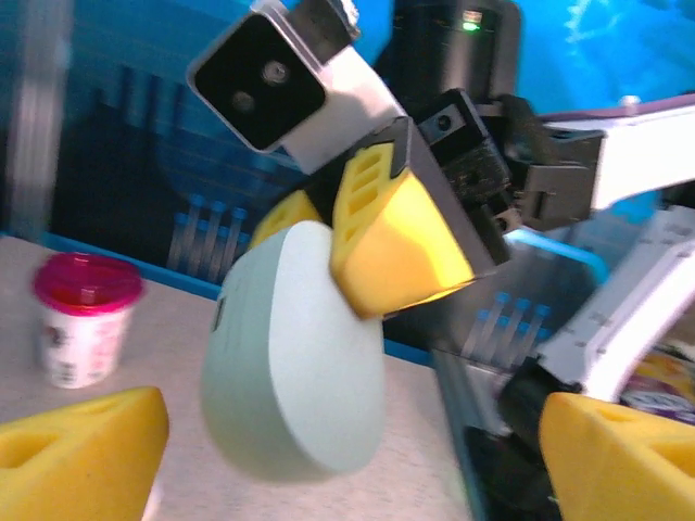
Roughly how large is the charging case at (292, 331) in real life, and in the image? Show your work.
Real size ≈ 5.1 cm
Endpoints: (292, 227), (292, 482)
Size in the image = 482 − 227 = 255 px
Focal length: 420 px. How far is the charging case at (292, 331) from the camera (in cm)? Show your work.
Distance = focal length × real size ÷ size in the image = 420 × 5.1 ÷ 255 = 8.4 cm
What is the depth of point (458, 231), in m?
0.120
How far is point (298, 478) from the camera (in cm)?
7.8
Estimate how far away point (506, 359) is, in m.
0.738
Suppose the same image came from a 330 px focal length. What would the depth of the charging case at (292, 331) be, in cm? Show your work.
Distance = focal length × real size ÷ size in the image = 330 × 5.1 ÷ 255 = 6.6 cm
